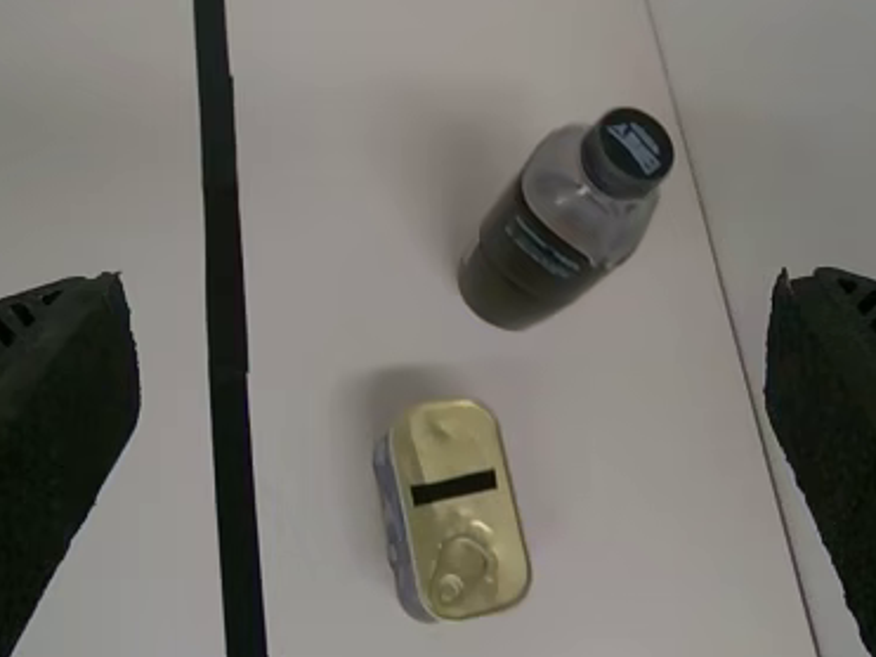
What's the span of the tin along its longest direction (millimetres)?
100

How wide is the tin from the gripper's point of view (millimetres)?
62

